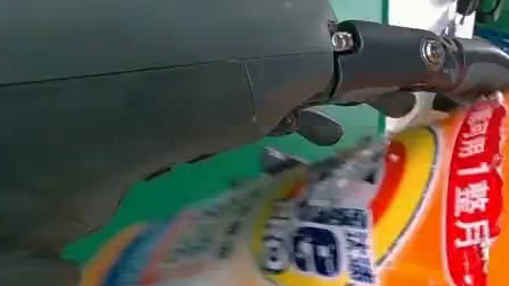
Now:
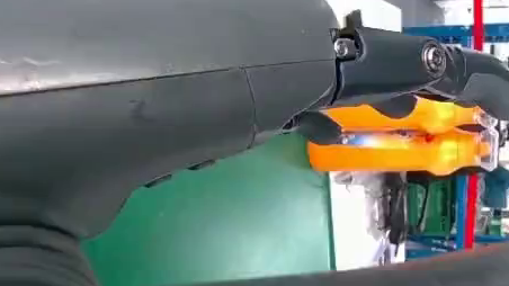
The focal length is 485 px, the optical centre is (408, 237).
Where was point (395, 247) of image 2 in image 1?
[462, 17]
